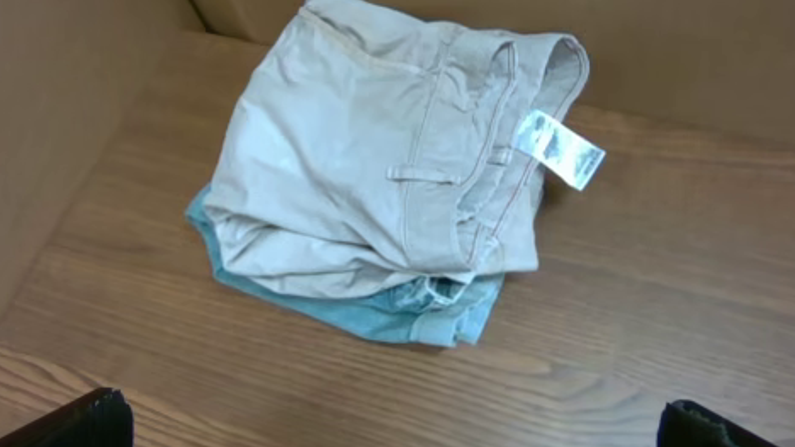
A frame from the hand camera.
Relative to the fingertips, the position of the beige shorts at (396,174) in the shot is higher.
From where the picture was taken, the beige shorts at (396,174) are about 16.4 inches away.
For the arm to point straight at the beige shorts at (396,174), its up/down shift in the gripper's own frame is 3.0 inches down.
